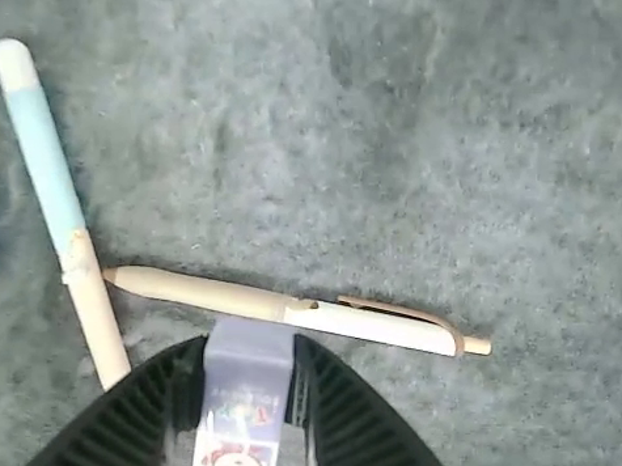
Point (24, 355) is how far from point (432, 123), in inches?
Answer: About 7.1 in apart.
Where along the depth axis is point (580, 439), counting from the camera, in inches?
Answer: Roughly 9.5 in from the viewpoint.
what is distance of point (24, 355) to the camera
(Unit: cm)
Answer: It's 23.0 cm away.
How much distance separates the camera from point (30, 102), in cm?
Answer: Somewhere near 19.3 cm.
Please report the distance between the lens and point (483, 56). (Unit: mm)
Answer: The camera is 195 mm from point (483, 56).
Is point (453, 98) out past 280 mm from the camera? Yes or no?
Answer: no
